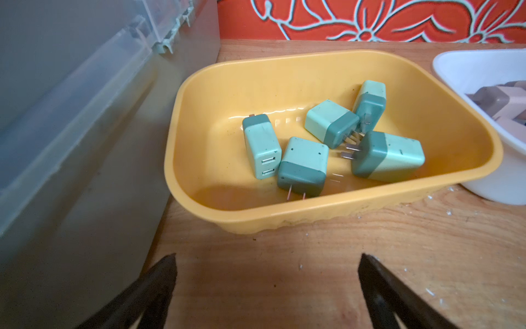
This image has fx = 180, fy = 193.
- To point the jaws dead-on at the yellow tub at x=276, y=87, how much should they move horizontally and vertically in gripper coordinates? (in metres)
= right: 0.013; up: 0.060
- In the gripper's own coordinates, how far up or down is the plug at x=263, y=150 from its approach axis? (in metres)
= up: 0.023
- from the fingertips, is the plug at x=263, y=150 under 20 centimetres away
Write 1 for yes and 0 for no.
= 1
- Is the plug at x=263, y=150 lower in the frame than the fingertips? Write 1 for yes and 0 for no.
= 0
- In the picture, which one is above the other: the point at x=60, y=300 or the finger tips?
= the finger tips
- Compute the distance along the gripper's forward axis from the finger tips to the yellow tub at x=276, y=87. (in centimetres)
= 17.4
